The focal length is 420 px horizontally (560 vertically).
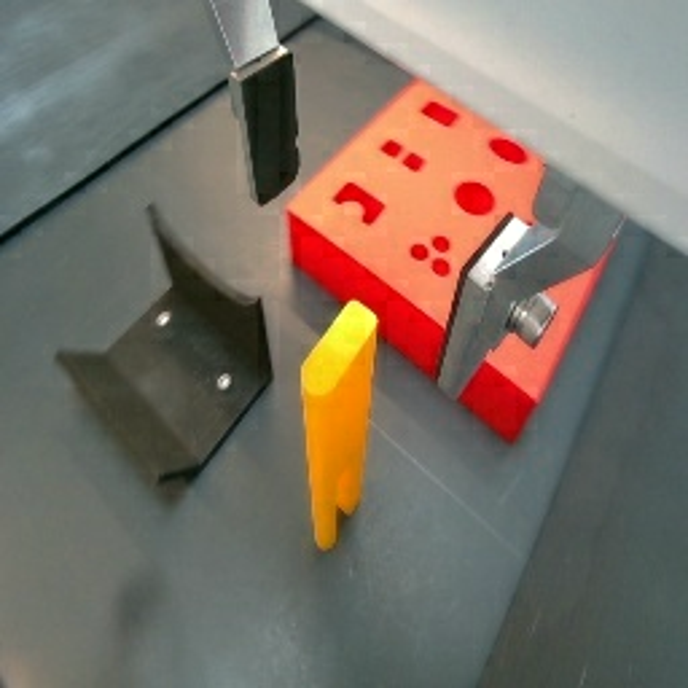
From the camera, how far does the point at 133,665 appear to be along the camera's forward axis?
0.824 feet

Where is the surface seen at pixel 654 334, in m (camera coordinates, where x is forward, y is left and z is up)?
(0.331, -0.254, 0.006)

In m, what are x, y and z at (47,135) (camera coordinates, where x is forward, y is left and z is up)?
(0.431, 0.300, 0.162)

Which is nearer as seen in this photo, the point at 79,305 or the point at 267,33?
the point at 267,33

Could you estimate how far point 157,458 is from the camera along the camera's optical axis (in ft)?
0.911

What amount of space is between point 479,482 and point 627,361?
145mm

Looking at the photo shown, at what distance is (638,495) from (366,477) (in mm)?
170

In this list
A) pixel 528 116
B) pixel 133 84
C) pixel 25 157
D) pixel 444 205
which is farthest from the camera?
pixel 133 84

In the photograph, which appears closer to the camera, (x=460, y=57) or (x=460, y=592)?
(x=460, y=57)

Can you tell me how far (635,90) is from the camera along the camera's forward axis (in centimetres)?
6.0

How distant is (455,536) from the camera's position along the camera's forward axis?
28.7 cm

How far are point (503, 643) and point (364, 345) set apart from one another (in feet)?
0.577

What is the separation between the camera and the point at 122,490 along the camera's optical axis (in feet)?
0.984

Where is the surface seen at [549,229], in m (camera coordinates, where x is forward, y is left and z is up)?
(0.095, -0.049, 0.020)

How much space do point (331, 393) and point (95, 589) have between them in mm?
215

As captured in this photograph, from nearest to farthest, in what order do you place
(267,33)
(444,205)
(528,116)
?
(528,116), (267,33), (444,205)

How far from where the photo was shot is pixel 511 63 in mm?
70

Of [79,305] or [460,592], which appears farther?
[79,305]

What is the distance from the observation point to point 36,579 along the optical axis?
10.72 inches

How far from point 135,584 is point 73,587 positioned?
40 millimetres

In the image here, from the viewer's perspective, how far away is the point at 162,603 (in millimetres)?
267

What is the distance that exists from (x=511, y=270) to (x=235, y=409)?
0.255 meters

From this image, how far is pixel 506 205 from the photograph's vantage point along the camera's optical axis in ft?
1.193
